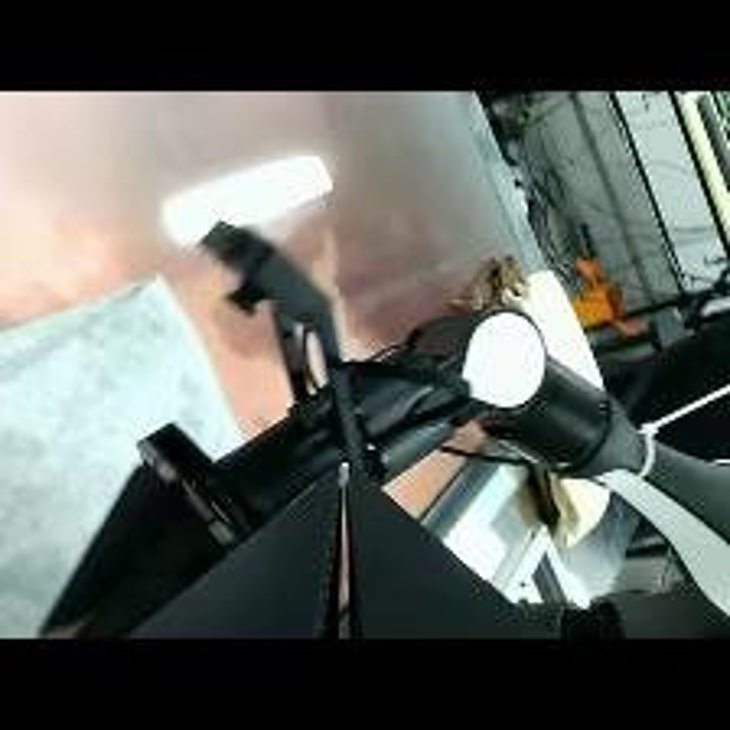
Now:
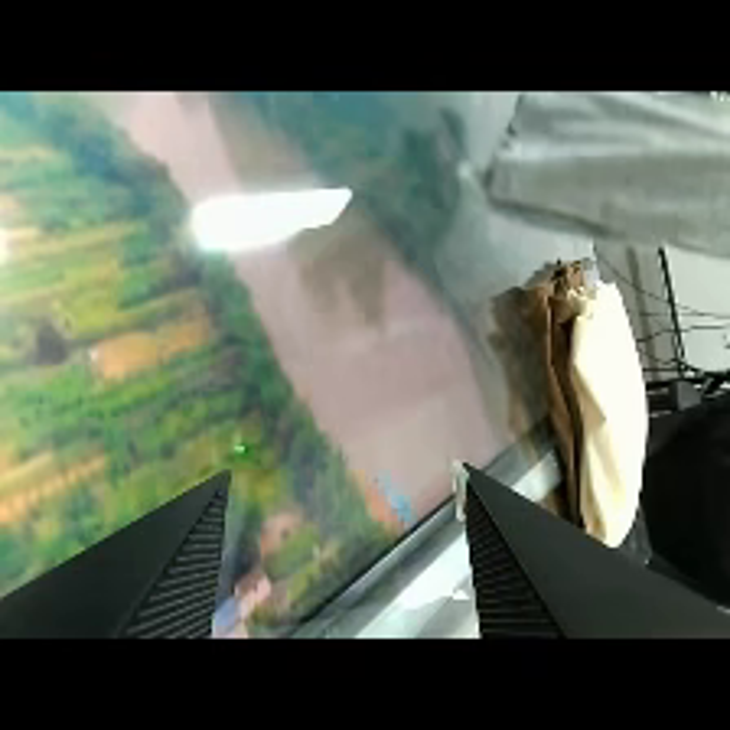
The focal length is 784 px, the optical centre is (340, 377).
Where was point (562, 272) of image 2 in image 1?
[497, 270]
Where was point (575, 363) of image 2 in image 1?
hidden
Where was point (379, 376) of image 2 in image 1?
hidden
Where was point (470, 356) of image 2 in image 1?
hidden
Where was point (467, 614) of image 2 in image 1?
hidden
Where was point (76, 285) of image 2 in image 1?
out of view
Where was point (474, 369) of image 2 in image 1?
hidden
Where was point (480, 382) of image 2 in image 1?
hidden
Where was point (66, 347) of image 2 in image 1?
out of view
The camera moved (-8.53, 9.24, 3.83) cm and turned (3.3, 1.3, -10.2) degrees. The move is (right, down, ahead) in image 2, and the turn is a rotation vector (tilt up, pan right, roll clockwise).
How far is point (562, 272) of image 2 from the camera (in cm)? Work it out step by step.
In image 1: (497, 270)
Lens distortion: small
With the camera's turn undone = (497, 270) rotated by (-3.3, -1.3, 10.2) degrees = (490, 343)
Shift in x = 490 − 562 = -72 px
Pixels from centre = 490 − 340 = 150 px
Depth = (focal length × move right − pixels from centre × move ahead) ÷ shift = (784 × (-8.53) − 150 × 3.83) ÷ (-72) = (-6687.52 − 574.5) ÷ (-72) = -7262.02 ÷ (-72) = 100.9 cm
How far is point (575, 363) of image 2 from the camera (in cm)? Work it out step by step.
In image 1: hidden, so can't triangulate
Estimated depth ≈ 92.7 cm
